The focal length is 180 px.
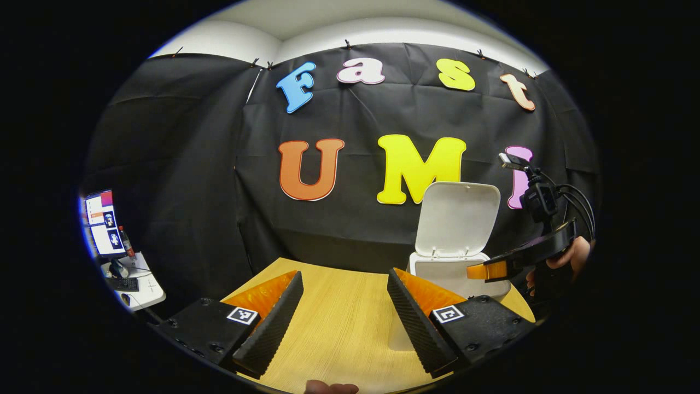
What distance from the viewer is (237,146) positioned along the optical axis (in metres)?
0.641

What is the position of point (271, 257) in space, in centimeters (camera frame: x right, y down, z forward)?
(-36.9, 31.1, 73.4)

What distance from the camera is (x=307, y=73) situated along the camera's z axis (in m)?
0.636

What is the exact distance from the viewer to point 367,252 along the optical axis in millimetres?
624

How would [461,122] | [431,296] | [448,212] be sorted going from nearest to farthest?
[431,296], [448,212], [461,122]

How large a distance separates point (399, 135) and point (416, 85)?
11.95 inches

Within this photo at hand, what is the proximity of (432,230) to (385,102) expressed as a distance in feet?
1.855

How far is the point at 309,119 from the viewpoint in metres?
0.647

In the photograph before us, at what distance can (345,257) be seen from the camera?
0.650m

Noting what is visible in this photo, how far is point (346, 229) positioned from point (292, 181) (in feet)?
0.971

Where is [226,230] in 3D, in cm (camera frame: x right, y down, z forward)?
(-54.8, 15.4, 63.6)

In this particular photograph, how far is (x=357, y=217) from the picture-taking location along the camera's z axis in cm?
61.6

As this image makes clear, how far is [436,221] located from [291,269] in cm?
54.0

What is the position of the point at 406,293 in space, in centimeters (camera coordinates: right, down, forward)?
(3.8, 7.2, 9.9)

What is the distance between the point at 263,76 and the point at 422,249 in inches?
44.54

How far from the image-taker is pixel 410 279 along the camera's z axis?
120 mm

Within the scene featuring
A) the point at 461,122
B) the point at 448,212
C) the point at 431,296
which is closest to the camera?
the point at 431,296

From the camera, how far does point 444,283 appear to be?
33.4 cm

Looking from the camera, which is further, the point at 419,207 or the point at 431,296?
the point at 419,207

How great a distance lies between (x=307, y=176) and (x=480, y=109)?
800mm

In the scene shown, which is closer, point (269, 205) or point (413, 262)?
point (413, 262)

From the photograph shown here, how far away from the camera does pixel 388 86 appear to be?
0.572m

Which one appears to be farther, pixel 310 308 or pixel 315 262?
pixel 315 262
